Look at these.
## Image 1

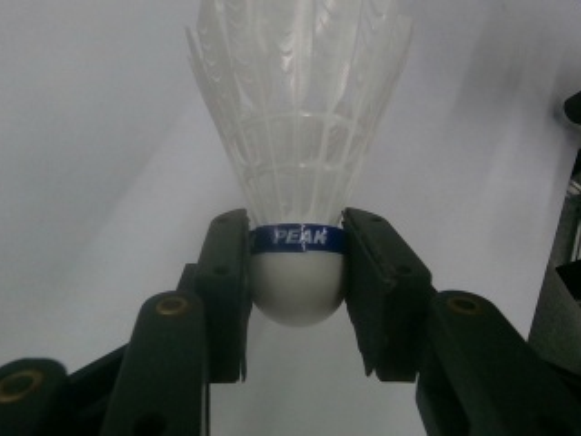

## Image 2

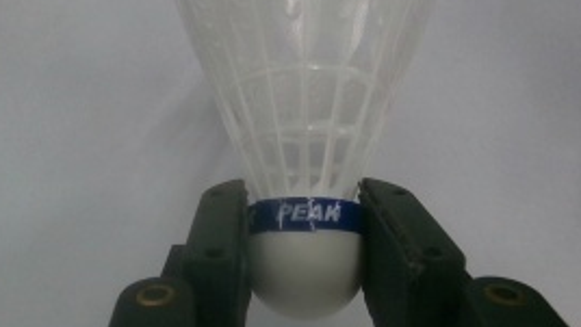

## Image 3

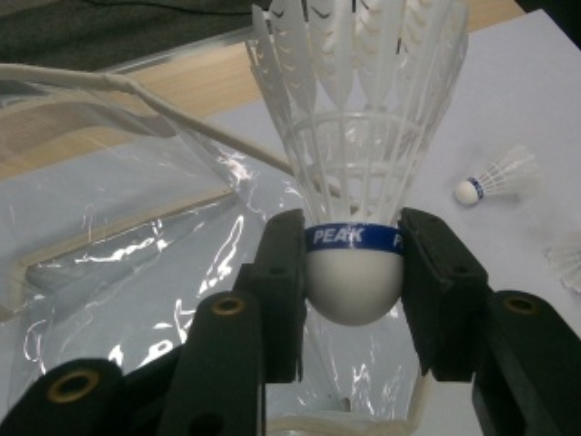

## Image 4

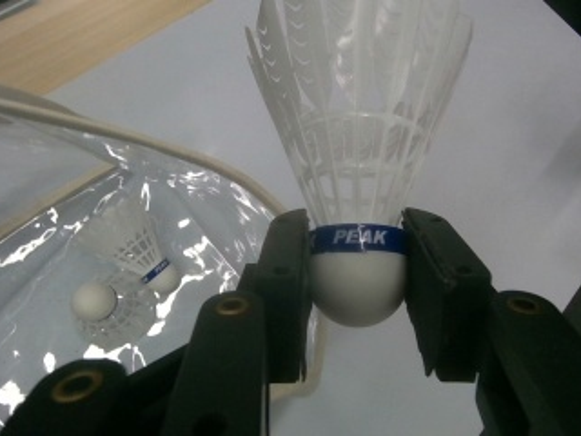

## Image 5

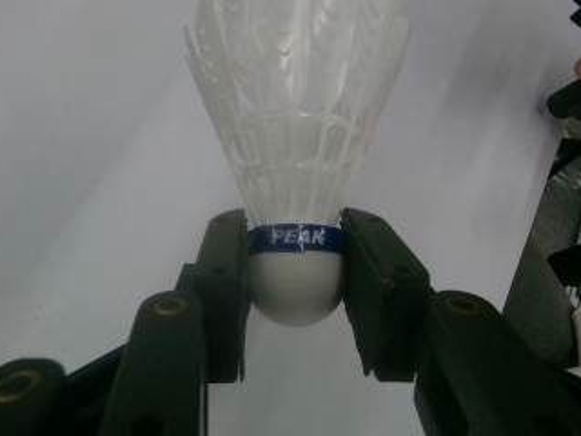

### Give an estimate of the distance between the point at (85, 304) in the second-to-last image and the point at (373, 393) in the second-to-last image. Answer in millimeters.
roughly 245 mm

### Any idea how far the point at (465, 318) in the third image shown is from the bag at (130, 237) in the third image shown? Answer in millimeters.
Estimated: 338 mm.

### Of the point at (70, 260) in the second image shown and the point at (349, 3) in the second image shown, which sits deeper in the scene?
My answer is the point at (70, 260) in the second image shown.

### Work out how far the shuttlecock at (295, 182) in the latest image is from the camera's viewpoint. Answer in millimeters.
Roughly 85 mm from the viewpoint.

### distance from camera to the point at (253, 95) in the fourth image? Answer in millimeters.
Around 403 mm.

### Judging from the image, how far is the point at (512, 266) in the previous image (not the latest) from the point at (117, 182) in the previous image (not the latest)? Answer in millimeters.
The distance is about 401 mm.

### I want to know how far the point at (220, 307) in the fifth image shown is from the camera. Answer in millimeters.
Around 74 mm.

